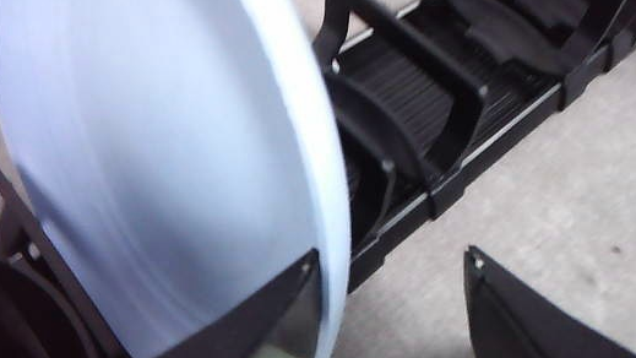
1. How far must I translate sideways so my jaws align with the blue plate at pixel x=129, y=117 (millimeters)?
97 mm left
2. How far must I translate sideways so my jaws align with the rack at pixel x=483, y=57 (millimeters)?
56 mm right
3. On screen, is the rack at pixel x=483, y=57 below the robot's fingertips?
no
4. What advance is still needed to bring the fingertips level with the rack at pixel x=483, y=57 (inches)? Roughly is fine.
9 in
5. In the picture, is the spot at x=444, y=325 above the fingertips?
no
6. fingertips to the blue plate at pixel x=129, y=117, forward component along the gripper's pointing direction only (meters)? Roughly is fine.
0.08 m
